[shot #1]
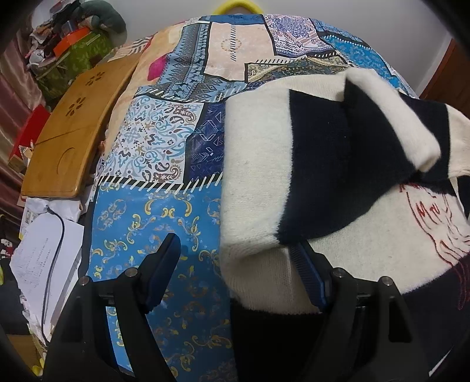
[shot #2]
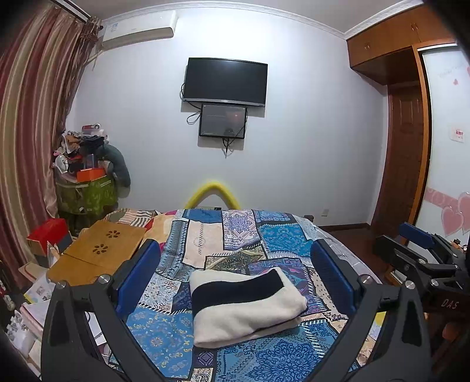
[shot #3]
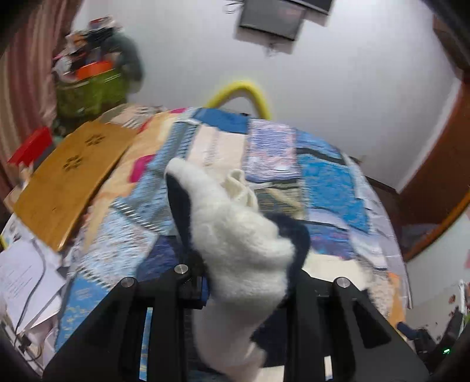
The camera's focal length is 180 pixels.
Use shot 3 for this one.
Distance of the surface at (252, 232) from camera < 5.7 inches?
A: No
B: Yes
B
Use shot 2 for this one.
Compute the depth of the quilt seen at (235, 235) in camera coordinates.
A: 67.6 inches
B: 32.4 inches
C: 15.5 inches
B
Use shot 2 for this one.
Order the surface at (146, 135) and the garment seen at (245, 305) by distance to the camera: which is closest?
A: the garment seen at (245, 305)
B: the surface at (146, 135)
A
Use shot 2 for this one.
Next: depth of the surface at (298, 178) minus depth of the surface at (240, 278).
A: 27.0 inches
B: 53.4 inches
B
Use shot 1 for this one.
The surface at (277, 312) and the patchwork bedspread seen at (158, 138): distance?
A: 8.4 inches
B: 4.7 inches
A
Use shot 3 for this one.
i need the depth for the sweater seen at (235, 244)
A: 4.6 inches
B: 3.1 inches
B
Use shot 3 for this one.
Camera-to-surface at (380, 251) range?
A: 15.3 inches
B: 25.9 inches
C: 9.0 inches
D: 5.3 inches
A
